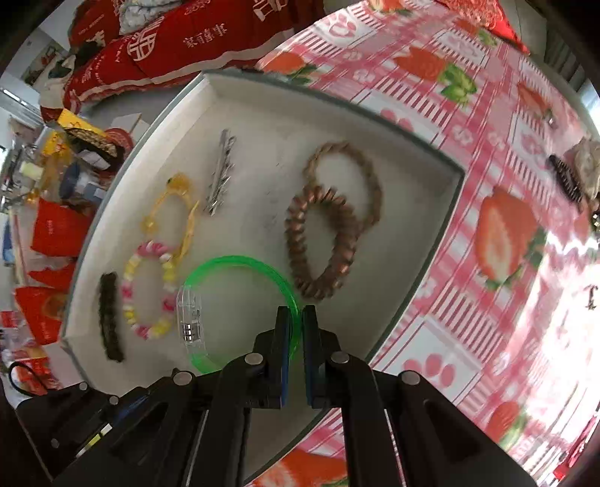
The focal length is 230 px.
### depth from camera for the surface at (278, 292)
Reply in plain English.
The surface at (278, 292) sits about 133 mm away.

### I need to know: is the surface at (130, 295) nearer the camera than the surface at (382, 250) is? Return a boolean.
false

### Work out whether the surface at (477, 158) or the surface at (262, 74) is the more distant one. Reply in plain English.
The surface at (262, 74) is the farther one.

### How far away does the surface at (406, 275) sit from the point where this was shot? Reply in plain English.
Looks like 120 mm.

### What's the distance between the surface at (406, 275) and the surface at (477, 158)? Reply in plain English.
Approximately 117 mm.

